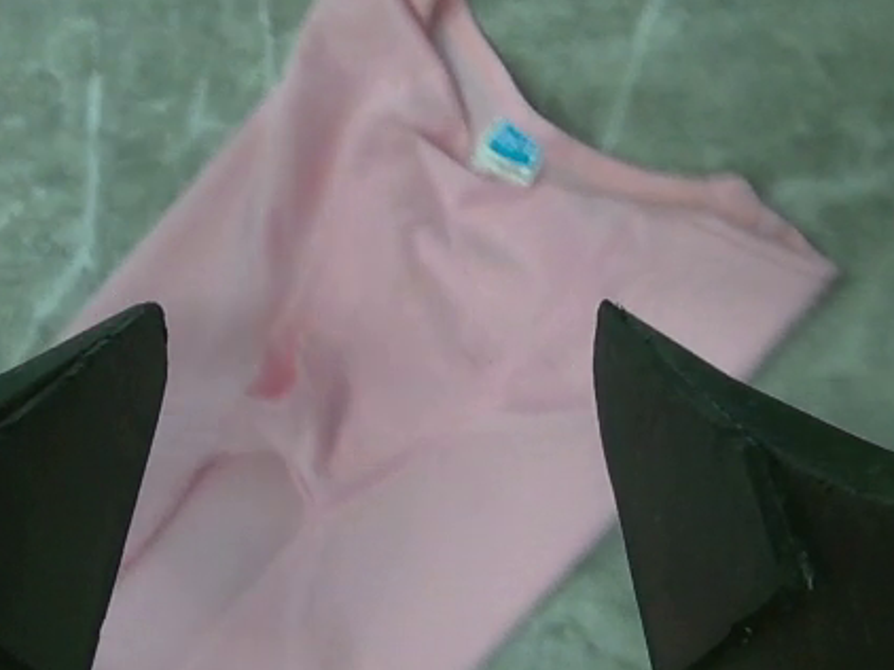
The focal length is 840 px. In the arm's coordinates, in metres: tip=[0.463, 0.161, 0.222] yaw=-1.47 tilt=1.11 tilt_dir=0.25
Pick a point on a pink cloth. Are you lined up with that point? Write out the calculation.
Pink cloth: pixel (376, 478)
Where the gripper would land if lowered straight down: (541, 369)
Offset right in the image ≈ -0.070 m
Offset up in the image ≈ -0.044 m
Image right, in the arm's axes = (cos(yaw), sin(yaw)) = (cos(-1.47), sin(-1.47)) = (0.101, -0.995)
Image up, in the arm's axes = (-sin(yaw), cos(yaw)) = (0.995, 0.101)
Move = offset right × image right + offset up × image up = -0.070 × (0.101, -0.995) + (-0.044) × (0.995, 0.101) = (-0.051, 0.065) m
Goal = tip + move = (0.463, 0.161) + (-0.051, 0.065) = (0.412, 0.226) m
Length of the move = √((-0.051)² + 0.065²) = 0.083 m
Lined up (within 0.02 m)? 0.083 ≥ 0.02, so no
